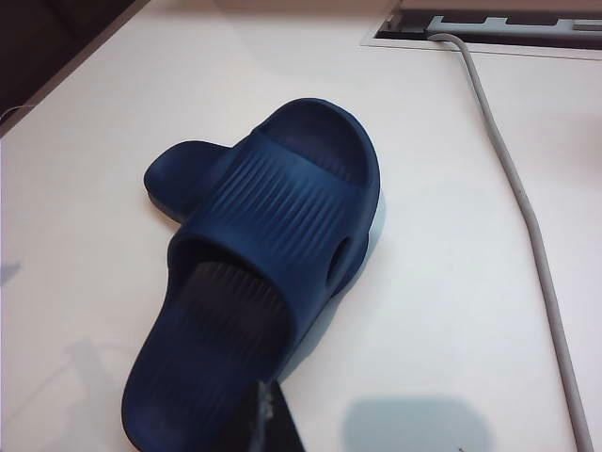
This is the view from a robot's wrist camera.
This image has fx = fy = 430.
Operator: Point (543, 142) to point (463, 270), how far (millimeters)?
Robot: Looks like 145 millimeters.
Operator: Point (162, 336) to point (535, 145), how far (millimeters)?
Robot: Looks like 343 millimeters.
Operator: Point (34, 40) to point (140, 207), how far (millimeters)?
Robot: Looks like 2895 millimeters.
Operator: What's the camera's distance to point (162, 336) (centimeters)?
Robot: About 30.2 centimeters.
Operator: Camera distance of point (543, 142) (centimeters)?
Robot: 37.3 centimeters, roughly.
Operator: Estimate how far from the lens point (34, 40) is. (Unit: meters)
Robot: It's about 2.674 meters away.
